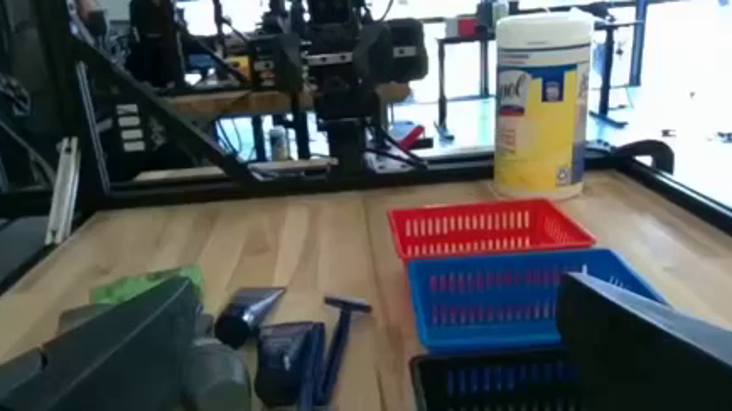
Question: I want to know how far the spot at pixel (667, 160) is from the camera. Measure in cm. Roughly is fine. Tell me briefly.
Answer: I'd say 74 cm.

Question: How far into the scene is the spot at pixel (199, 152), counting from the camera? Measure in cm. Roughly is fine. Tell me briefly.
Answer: 74 cm or so.

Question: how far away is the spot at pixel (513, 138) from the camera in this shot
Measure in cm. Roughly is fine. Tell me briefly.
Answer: It's 67 cm away.

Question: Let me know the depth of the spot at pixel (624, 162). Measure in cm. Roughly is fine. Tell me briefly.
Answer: Estimated at 75 cm.

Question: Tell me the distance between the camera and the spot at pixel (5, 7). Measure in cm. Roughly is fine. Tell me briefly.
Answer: The depth is 328 cm.

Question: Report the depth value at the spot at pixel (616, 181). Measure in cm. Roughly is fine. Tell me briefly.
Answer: Roughly 72 cm from the viewpoint.

